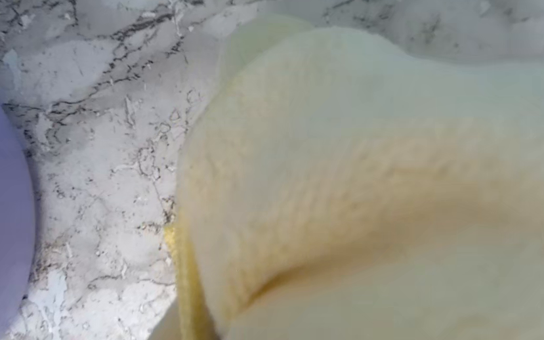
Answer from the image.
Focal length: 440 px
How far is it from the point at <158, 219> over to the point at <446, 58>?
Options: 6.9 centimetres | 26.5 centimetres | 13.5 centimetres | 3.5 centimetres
13.5 centimetres
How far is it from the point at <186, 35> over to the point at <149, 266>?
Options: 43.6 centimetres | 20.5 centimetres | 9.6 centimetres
9.6 centimetres
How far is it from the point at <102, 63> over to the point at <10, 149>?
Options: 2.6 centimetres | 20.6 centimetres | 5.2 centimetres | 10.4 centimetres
5.2 centimetres
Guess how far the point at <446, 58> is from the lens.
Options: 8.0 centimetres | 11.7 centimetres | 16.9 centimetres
16.9 centimetres
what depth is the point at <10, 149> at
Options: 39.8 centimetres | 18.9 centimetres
18.9 centimetres
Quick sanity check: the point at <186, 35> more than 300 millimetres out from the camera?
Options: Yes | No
No
